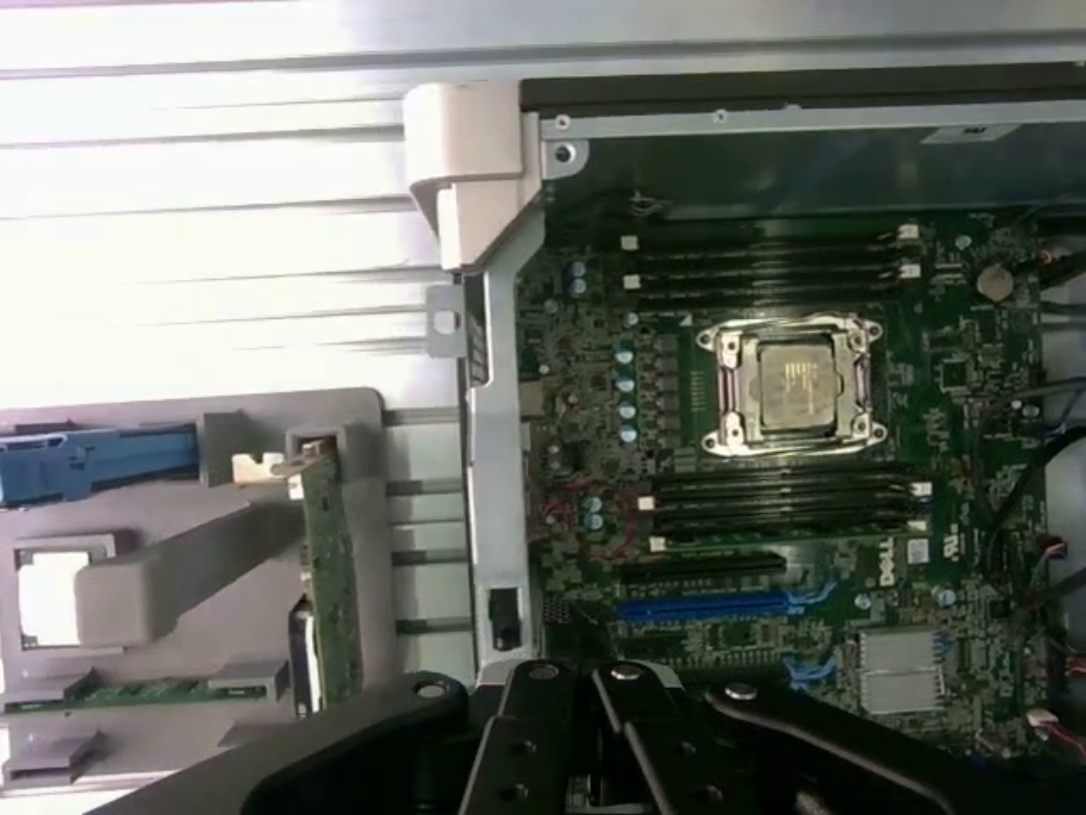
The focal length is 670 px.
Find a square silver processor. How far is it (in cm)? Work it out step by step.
Pixel: (793, 374)
Opposite edges: (719, 389), (870, 381)
Apparent size = sqrt((870 - 719)^2 + (389 - 381)^2) = 151 px
Actual size: about 8.2 cm
Depth = focal length * actual size / apparent size = 670 * 8.2 / 151 = 36.4 cm
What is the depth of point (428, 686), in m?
0.101
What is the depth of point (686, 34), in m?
0.368
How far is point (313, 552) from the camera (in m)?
0.293
